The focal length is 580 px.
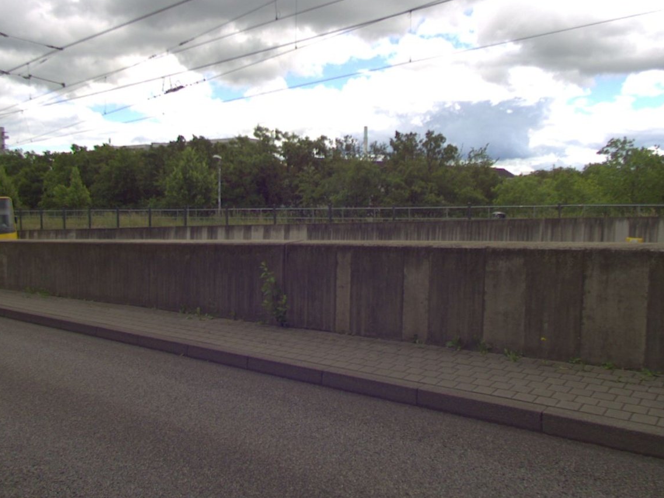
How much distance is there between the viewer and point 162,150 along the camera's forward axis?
7434 cm

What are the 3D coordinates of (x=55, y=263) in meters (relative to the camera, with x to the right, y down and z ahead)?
(-5.30, 0.28, 10.85)

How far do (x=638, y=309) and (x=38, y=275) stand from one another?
1043 centimetres

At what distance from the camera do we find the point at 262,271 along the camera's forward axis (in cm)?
755

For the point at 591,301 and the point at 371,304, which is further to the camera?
the point at 371,304

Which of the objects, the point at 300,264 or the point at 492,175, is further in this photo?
the point at 492,175

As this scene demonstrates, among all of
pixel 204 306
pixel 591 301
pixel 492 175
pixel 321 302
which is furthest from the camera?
pixel 492 175

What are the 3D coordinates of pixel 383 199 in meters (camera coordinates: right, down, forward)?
(4.62, -4.46, 53.60)

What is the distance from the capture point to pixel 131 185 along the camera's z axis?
7333 centimetres

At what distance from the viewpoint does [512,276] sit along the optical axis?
5.72 m

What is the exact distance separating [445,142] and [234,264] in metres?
58.1

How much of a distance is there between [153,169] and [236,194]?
15166mm

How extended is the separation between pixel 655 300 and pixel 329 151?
6550 cm

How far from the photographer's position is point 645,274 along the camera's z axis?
506 centimetres

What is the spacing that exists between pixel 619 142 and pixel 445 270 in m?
36.0

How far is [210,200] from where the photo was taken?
36.5 metres

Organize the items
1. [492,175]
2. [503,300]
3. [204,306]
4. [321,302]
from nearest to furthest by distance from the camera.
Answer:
[503,300] → [321,302] → [204,306] → [492,175]

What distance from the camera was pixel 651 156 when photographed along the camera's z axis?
34204 millimetres

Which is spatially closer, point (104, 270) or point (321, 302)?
point (321, 302)

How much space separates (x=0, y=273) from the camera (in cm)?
1230

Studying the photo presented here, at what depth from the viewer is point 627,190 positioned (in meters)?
40.1

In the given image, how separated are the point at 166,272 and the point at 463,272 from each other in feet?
15.6

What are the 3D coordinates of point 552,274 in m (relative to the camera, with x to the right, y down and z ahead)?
(2.00, 0.22, 5.47)
